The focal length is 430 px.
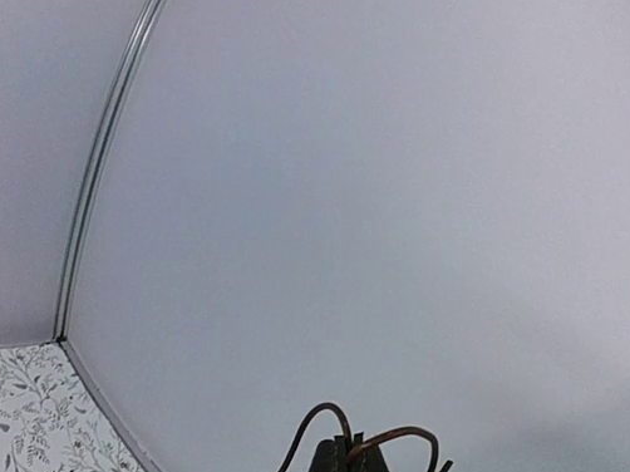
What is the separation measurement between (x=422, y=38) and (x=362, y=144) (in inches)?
5.50

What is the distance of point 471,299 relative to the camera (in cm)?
39.5

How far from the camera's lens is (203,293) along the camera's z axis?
60.7 centimetres

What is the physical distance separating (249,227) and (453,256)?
27.3cm

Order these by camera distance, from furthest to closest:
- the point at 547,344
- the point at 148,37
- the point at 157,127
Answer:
the point at 148,37, the point at 157,127, the point at 547,344

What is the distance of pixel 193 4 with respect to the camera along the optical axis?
26.50 inches

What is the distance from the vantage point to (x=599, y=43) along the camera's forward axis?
0.320 metres

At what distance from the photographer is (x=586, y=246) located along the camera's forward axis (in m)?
0.332

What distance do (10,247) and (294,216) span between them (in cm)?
65.1

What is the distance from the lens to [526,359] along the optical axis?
14.15 inches

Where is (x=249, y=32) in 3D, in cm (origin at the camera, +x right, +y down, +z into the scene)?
(-10.1, -30.3, 58.4)

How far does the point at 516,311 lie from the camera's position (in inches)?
14.51

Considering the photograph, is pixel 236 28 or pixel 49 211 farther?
pixel 49 211

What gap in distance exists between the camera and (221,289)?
588 millimetres

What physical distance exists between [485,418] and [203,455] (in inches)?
17.63

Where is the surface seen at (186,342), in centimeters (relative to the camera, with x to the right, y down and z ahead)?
(-20.0, 16.3, 63.0)

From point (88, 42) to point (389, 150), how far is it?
640 mm

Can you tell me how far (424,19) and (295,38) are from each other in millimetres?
183

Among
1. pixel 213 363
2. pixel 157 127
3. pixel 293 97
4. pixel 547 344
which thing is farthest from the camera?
pixel 157 127

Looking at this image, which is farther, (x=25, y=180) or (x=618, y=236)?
(x=25, y=180)

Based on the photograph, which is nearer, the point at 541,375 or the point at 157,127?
the point at 541,375

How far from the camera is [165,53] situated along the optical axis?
709 mm

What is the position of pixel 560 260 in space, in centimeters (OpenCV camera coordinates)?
(22.4, 2.3, 34.7)
